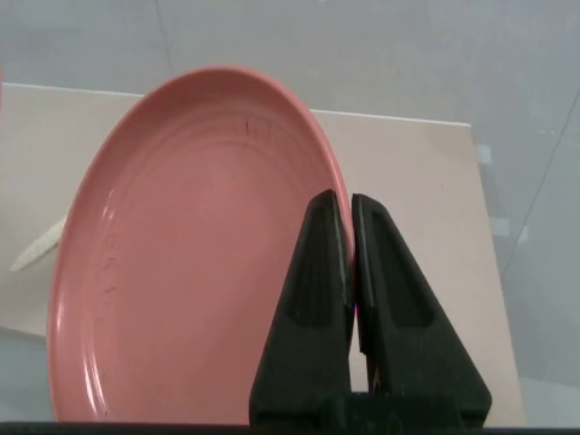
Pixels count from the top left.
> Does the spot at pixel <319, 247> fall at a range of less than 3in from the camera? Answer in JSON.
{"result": false}
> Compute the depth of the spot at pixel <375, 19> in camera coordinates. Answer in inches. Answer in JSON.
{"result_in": 26.6}
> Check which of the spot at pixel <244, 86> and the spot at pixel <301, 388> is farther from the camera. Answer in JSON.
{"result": "spot at pixel <244, 86>"}
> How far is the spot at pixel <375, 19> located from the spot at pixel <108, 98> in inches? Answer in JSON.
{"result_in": 23.3}
